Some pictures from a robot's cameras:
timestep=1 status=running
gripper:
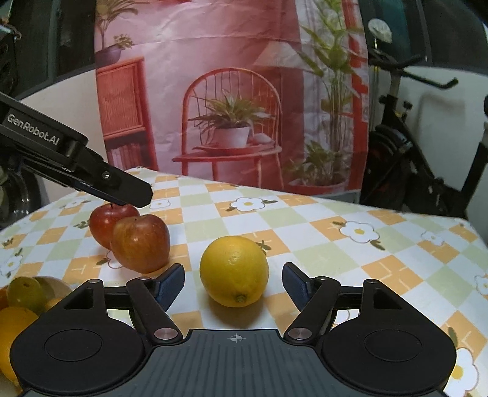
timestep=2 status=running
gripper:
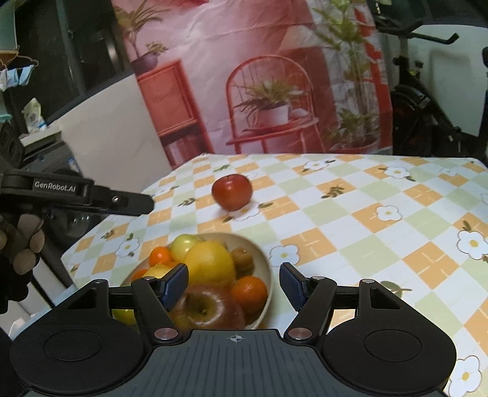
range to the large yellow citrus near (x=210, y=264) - 22.5 centimeters
